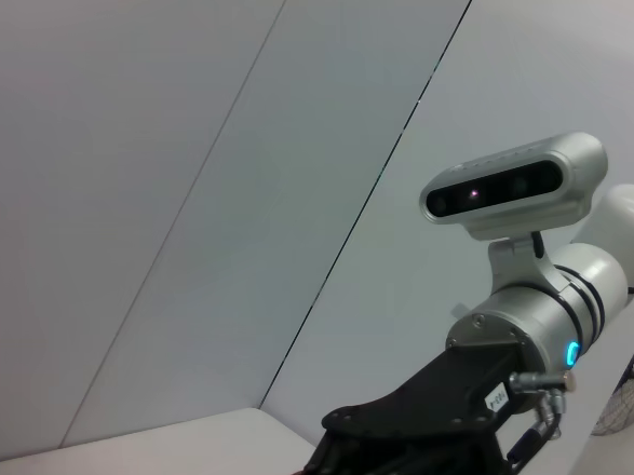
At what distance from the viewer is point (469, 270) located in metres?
0.88

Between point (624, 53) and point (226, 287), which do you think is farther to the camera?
point (624, 53)

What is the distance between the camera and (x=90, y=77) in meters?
0.45

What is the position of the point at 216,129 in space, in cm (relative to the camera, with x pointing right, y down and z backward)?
(-9.0, -9.7, -59.0)

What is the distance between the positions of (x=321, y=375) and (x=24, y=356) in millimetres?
499

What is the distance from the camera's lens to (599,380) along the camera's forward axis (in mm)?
813

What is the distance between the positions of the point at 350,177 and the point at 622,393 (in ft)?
7.43

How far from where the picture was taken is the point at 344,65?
72.9 cm

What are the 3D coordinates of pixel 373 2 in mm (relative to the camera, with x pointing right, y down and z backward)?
(61, -258, -724)

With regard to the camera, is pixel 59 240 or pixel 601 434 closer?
pixel 59 240

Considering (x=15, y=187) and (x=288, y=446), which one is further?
(x=288, y=446)

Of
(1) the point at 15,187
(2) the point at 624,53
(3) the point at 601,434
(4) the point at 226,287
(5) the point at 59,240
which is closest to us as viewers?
(1) the point at 15,187

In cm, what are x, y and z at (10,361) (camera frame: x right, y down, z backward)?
(-23.2, 9.4, -50.5)

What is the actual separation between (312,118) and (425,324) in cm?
34.1

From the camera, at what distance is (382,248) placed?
0.93 meters

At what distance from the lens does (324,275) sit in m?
0.95

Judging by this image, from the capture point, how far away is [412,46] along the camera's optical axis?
2.794ft

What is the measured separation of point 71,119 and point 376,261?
1.825 feet

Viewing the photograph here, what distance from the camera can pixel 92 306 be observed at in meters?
0.56

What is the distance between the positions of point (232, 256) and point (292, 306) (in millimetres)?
214

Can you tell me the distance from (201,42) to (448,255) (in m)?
0.49

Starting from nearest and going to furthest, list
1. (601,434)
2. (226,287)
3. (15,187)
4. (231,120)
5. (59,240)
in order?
(15,187) < (59,240) < (231,120) < (226,287) < (601,434)

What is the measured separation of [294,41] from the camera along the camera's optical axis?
633mm
